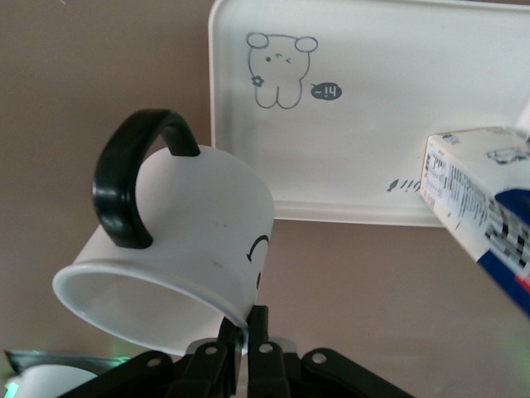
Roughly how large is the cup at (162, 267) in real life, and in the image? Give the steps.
True size ~ 11.5 cm
Edge pixels: (134, 342), (209, 147)
Apparent size = sqrt((209 - 134)**2 + (342 - 147)**2) = 209 px
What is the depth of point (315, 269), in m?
0.419
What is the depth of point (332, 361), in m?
0.107
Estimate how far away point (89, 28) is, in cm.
25.8
